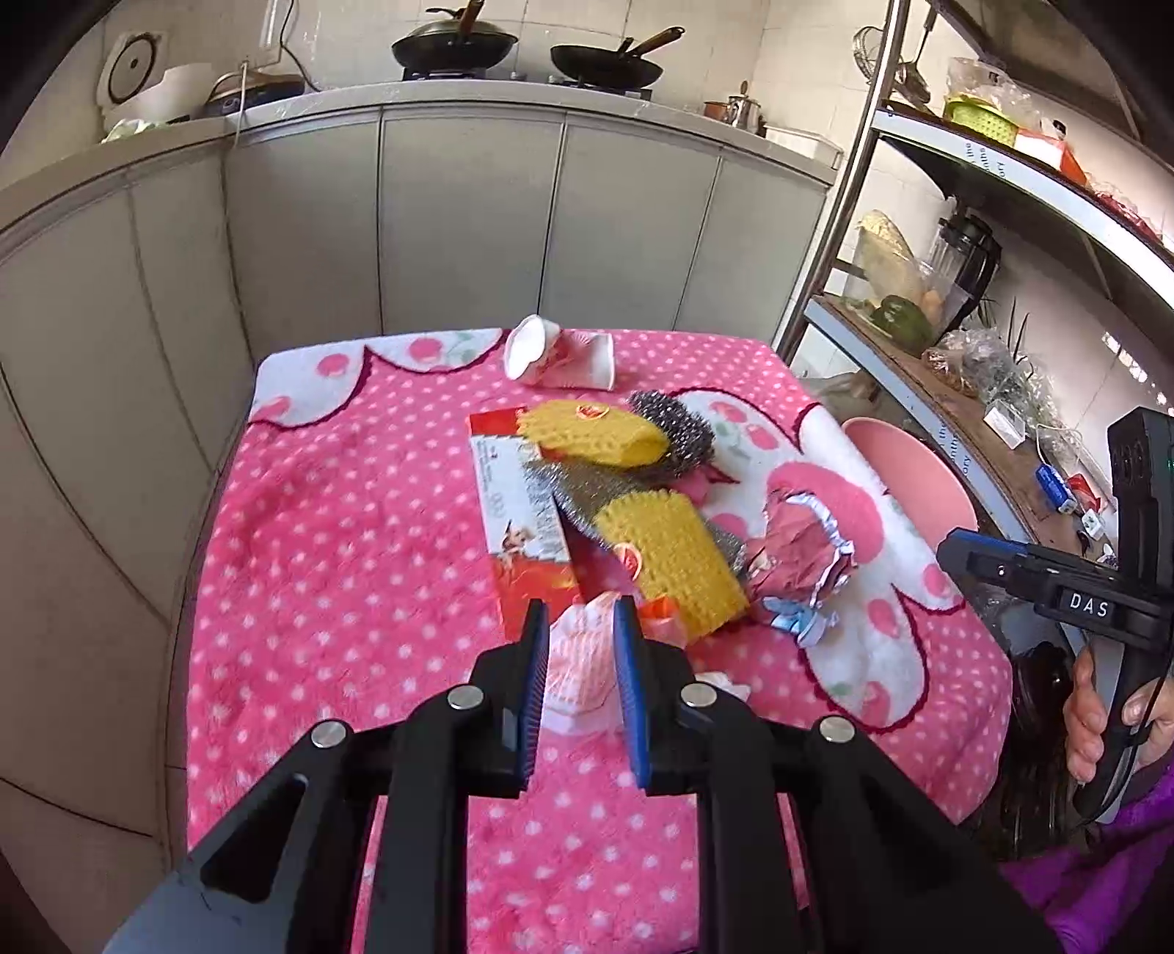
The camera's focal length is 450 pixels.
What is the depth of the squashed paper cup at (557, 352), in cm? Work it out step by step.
Physical span ≈ 9.1 cm
Edges: (504, 346), (615, 360)
Apparent span = √((615 − 504)² + (360 − 346)²) = 112 px
Depth = focal length × physical span ÷ apparent span = 450 × 9.1 ÷ 112 = 36.6 cm
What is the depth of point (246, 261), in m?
0.722
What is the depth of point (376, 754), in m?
0.068
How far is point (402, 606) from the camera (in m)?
0.212
